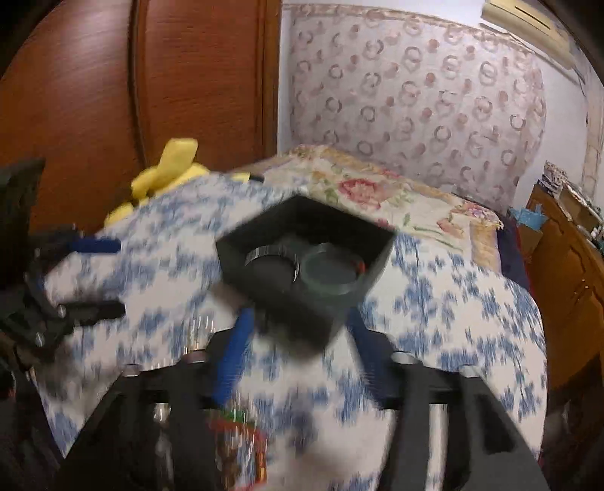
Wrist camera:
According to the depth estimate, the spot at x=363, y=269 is 24.5 centimeters from the camera.
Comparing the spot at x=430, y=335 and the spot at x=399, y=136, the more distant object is the spot at x=399, y=136.
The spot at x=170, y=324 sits 19.2 centimeters from the camera.
